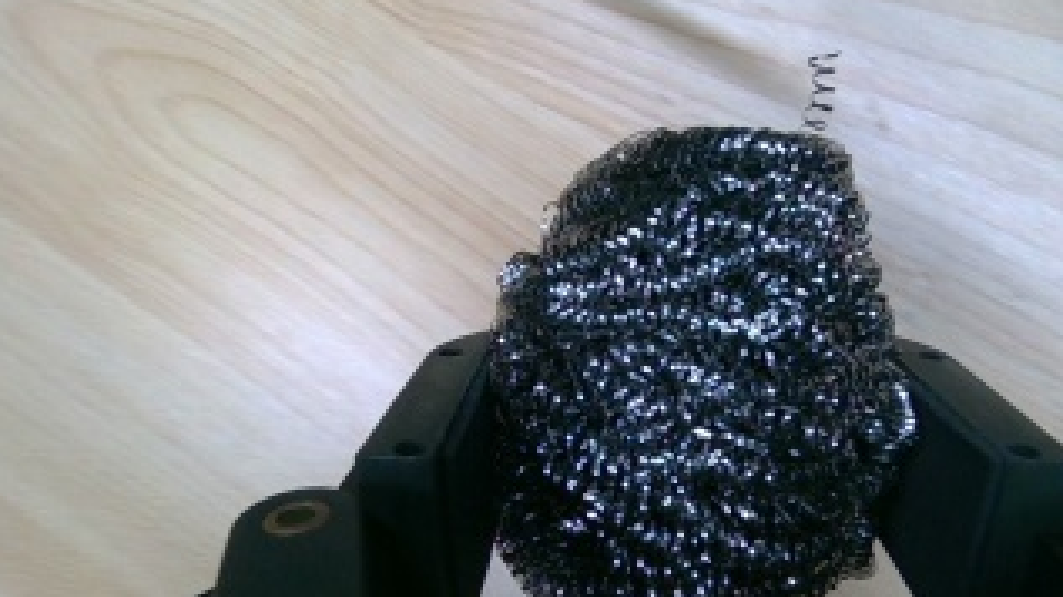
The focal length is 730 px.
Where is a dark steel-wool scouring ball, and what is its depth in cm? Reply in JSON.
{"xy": [699, 380], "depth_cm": 6.9}
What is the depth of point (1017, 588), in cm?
7.5
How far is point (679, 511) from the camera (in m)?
0.070
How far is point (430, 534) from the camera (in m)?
0.072
